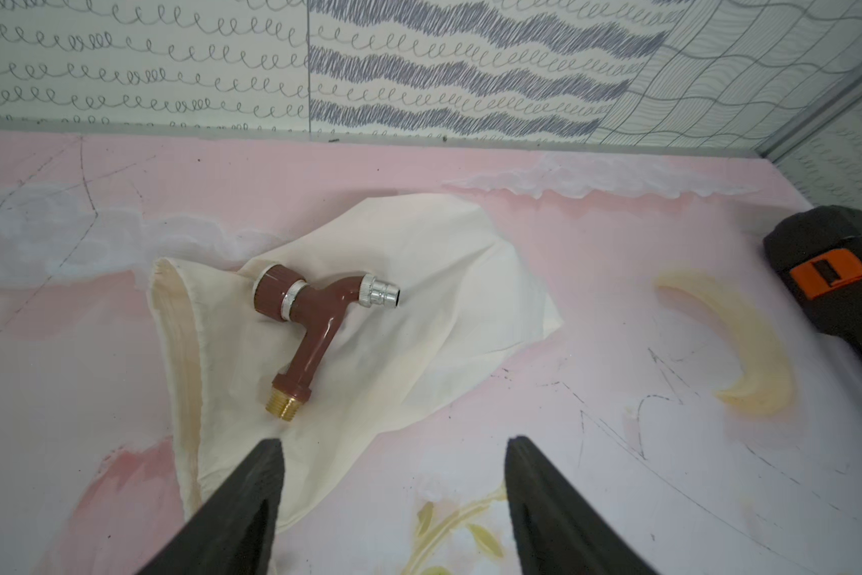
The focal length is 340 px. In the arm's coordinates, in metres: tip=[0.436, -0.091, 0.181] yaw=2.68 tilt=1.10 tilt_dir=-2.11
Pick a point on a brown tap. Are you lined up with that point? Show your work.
Brown tap: pixel (284, 296)
Spot straight below the gripper: (355, 496)
Gap right in the picture ≈ -0.065 m
Gap up in the picture ≈ 0.118 m
Picture right, in the arm's axes = (cos(yaw), sin(yaw)) = (cos(2.68), sin(2.68)) = (-0.895, 0.445)
Picture up, in the arm's axes = (-sin(yaw), cos(yaw)) = (-0.445, -0.895)
Move = gap right × picture right + gap up × picture up = -0.065 × (-0.895, 0.445) + 0.118 × (-0.445, -0.895) = (0.006, -0.135) m
Target = tip + move = (0.436, -0.091) + (0.006, -0.135) = (0.442, -0.226) m
Distance to move = √(0.006² + (-0.135)²) = 0.135 m
Lined up (within 0.02 m)? 0.135 ≥ 0.02, so no
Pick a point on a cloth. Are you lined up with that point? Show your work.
Cloth: pixel (408, 355)
Spot straight below the gripper: (355, 496)
Gap right in the picture ≈ 0.029 m
Gap up in the picture ≈ 0.078 m
Picture right, in the arm's axes = (cos(yaw), sin(yaw)) = (cos(2.68), sin(2.68)) = (-0.895, 0.445)
Picture up, in the arm's axes = (-sin(yaw), cos(yaw)) = (-0.445, -0.895)
Move = gap right × picture right + gap up × picture up = 0.029 × (-0.895, 0.445) + 0.078 × (-0.445, -0.895) = (-0.061, -0.057) m
Target = tip + move = (0.436, -0.091) + (-0.061, -0.057) = (0.375, -0.148) m
Distance to move = √((-0.061)² + (-0.057)²) = 0.083 m
Lined up (within 0.02 m)? 0.083 ≥ 0.02, so no
